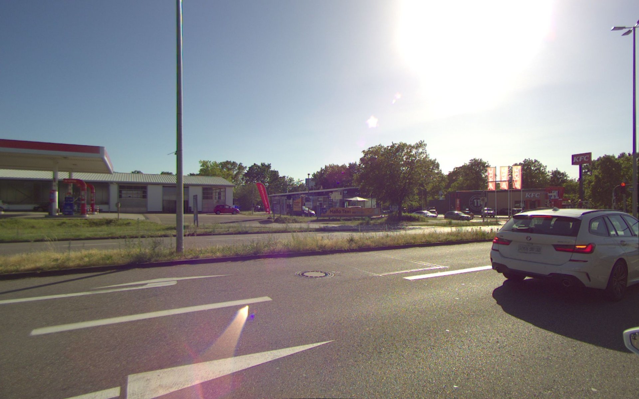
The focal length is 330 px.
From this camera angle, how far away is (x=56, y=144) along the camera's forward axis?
26813mm

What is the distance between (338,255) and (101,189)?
167 ft

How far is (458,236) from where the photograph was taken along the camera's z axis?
528 inches

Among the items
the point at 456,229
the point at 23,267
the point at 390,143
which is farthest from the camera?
the point at 390,143

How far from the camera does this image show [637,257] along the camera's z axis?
19.3 feet

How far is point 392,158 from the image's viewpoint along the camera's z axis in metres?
34.8

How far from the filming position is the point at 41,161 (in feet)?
110

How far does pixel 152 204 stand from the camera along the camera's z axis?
5116 cm

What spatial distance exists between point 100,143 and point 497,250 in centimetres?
3219

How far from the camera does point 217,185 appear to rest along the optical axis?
185ft

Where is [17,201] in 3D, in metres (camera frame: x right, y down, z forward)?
(-40.04, -0.06, 43.12)

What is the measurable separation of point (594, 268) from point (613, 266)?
2.45 feet

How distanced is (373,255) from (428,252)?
1.96 meters

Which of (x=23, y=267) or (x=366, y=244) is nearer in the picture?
(x=23, y=267)

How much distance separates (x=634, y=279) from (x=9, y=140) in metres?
36.3

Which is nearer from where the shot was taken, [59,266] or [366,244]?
[59,266]

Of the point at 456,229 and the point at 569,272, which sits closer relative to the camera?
the point at 569,272

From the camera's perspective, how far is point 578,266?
16.5 feet

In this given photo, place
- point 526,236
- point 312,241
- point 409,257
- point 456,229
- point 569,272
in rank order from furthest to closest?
point 456,229
point 312,241
point 409,257
point 526,236
point 569,272

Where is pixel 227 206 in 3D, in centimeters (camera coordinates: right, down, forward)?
(-1468, 78, 5109)

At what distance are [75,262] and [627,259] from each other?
10561mm

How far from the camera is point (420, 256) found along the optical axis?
9.29 m

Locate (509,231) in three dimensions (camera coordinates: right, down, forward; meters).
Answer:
(3.32, 0.51, 5.81)
